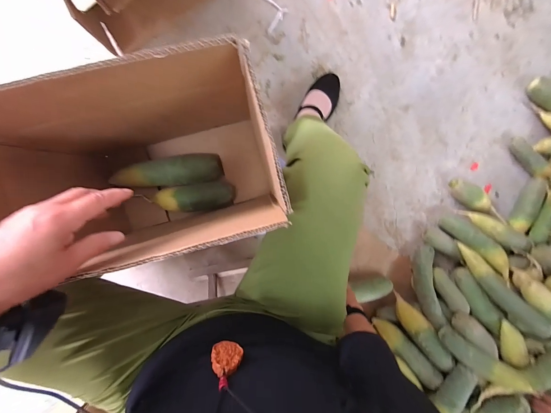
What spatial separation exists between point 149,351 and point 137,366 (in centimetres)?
2.4

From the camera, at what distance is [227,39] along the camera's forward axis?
0.240 meters

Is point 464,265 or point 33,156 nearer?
point 33,156

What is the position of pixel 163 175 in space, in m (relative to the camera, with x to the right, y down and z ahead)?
(-0.229, -0.064, 0.520)

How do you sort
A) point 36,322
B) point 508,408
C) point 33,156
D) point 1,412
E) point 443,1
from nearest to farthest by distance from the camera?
point 36,322 < point 33,156 < point 508,408 < point 443,1 < point 1,412

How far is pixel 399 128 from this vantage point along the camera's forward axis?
742mm

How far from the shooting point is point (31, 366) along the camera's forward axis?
0.322 meters

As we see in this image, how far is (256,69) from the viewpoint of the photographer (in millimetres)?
690

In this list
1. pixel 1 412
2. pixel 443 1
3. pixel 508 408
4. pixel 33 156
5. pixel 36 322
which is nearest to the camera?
pixel 36 322

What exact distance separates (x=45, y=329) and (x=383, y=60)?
875 millimetres

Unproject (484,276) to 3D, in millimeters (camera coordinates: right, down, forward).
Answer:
(565, 190, 688)

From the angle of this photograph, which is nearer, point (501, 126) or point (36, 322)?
point (36, 322)

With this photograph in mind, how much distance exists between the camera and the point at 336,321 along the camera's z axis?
422mm

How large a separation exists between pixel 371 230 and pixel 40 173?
2.447ft

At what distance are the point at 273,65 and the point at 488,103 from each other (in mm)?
641

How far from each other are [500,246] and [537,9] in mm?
717

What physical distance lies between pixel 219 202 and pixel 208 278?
277 millimetres

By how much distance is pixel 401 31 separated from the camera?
713 mm

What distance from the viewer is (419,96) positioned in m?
0.726

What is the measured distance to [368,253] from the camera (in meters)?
0.769

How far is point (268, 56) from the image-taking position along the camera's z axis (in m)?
0.696

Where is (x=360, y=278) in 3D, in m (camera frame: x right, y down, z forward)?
(0.243, 0.205, 0.724)

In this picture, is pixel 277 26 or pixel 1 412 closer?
pixel 277 26
